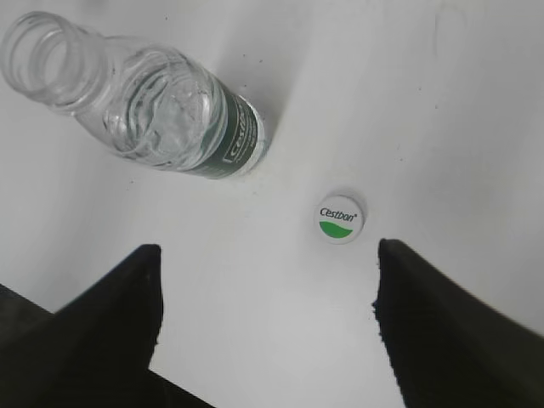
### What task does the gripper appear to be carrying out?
Picking up a bottle cap

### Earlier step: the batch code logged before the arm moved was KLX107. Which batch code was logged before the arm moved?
The batch code logged was KLX107.

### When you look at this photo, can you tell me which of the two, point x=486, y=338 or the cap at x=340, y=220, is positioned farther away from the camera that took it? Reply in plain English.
That would be the cap at x=340, y=220.

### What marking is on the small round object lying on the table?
C'estbon logo with green shape

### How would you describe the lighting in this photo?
Fairly dim and soft

